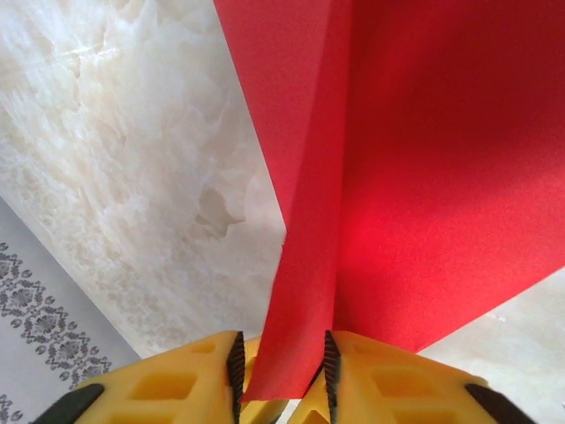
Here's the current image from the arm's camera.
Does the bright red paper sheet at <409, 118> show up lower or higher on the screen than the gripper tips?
Higher.
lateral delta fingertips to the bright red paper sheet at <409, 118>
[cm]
Right by 3.6 cm.
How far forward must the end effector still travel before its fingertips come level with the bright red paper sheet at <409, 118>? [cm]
Approx. 3.2 cm.
